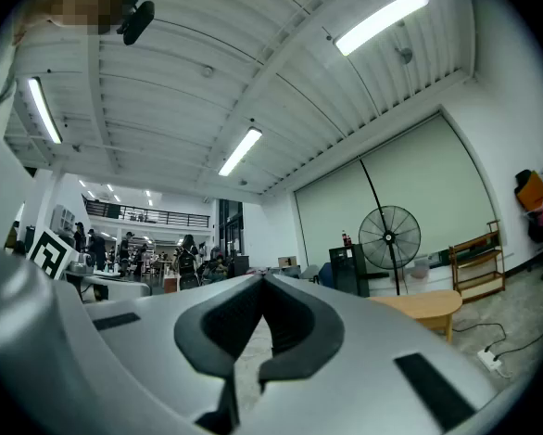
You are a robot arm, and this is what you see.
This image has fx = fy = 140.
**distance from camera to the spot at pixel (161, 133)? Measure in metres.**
1.58m

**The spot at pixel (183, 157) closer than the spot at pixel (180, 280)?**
No

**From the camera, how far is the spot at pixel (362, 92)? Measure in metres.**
1.35m

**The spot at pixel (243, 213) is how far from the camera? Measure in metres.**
5.17m

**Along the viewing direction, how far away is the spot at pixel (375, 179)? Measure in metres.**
2.11m

